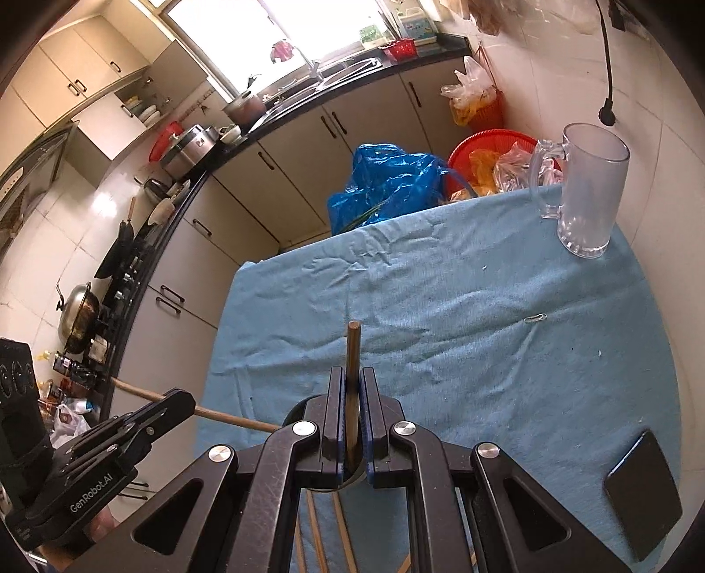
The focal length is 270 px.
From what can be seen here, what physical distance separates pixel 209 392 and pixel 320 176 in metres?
1.208

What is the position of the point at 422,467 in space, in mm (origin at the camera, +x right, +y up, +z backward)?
(20, -44, -61)

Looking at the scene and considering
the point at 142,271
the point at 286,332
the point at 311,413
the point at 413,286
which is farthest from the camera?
the point at 142,271

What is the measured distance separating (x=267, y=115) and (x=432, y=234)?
4.723ft

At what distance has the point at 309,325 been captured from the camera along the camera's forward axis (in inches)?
15.30

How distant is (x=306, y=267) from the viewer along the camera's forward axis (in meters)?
0.454

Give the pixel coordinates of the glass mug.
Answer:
(586,195)

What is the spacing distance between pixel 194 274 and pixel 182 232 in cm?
21.0

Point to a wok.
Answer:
[79,316]

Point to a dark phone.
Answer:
[645,493]

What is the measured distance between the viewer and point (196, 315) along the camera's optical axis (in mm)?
1065

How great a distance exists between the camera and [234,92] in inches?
50.72

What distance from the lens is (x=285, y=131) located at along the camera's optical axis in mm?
1060

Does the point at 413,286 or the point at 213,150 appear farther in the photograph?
the point at 213,150

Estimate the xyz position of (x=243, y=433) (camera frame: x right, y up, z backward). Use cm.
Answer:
(-15.4, -19.0, -34.6)

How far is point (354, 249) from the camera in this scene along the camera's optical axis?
1.384ft

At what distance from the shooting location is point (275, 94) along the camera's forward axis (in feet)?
4.274

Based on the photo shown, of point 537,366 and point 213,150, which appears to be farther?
point 213,150

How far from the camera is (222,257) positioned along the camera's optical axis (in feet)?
4.178

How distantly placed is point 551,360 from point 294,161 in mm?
1350
